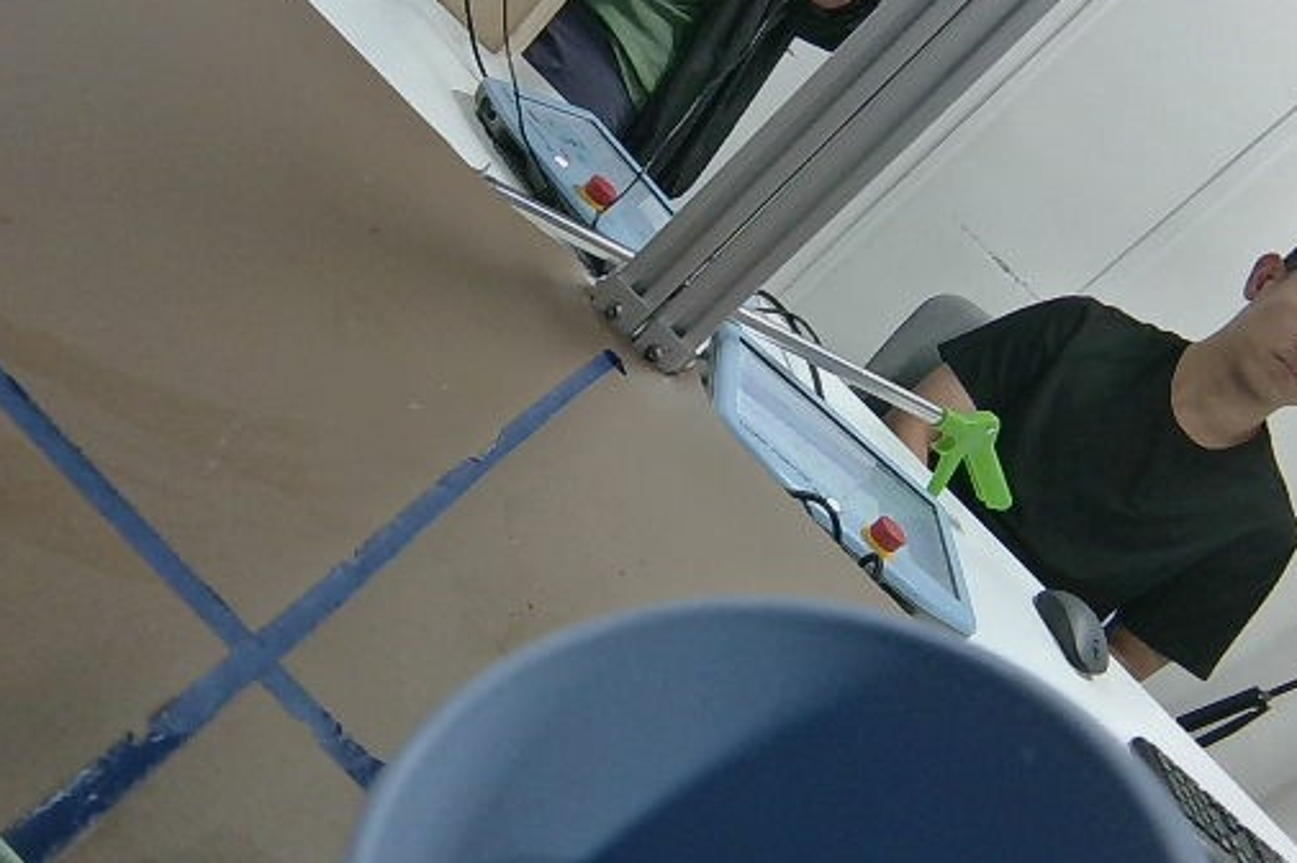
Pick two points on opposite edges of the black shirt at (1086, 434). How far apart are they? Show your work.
Physical size ≈ 48.7 cm
Edge pixels: (981, 329), (1257, 605)
Apparent size = √((1257 − 981)² + (605 − 329)²) = 390 px
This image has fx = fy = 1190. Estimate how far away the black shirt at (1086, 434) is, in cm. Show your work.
Depth = focal length × physical size / apparent size = 1190 × 48.7 / 390 = 148.6 cm
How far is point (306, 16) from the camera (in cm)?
67.6
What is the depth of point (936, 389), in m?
1.613
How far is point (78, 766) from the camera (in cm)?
25.8
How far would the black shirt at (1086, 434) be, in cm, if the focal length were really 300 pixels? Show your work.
Depth = focal length × physical size / apparent size = 300 × 48.7 / 390 = 37.5 cm
